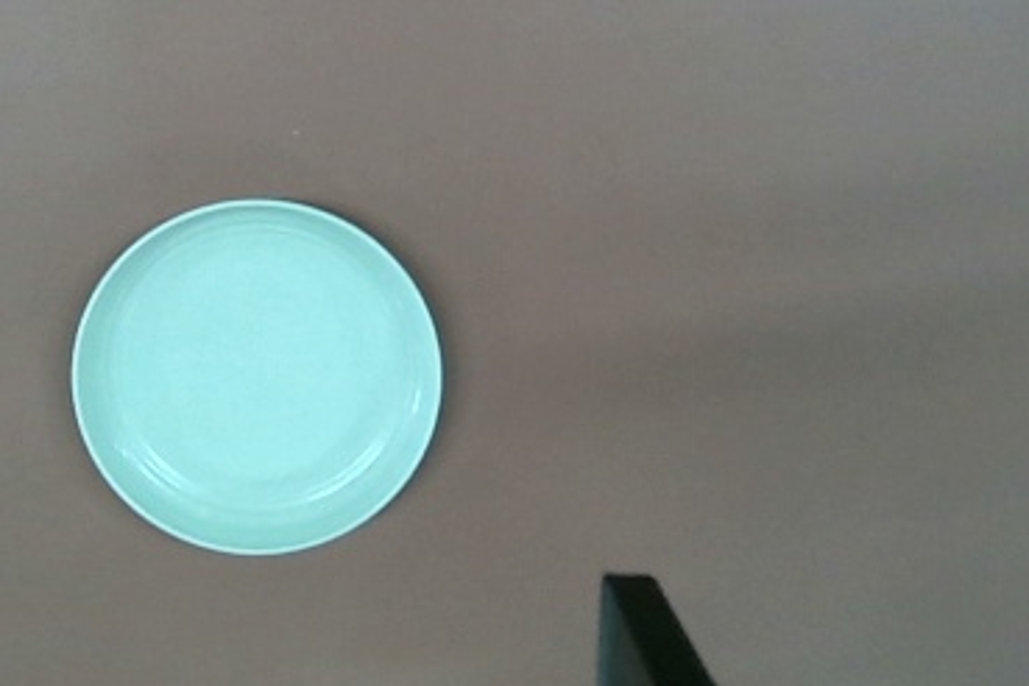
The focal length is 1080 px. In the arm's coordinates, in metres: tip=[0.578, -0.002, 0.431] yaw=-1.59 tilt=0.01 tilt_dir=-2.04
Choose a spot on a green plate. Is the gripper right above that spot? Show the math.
Green plate: pixel (255, 355)
Spot straight below the gripper: (330, 225)
Offset right in the image ≈ -0.043 m
Offset up in the image ≈ -0.075 m
Image right, in the arm's axes = (cos(yaw), sin(yaw)) = (cos(-1.59), sin(-1.59)) = (-0.019, -1.000)
Image up, in the arm's axes = (-sin(yaw), cos(yaw)) = (1.000, -0.019)
Move = offset right × image right + offset up × image up = -0.043 × (-0.019, -1.000) + (-0.075) × (1.000, -0.019) = (-0.074, 0.044) m
Target = tip + move = (0.578, -0.002) + (-0.074, 0.044) = (0.504, 0.042) m
Distance to move = √((-0.074)² + 0.044²) = 0.086 m
Lined up (within 0.02 m)? 0.086 ≥ 0.02, so no
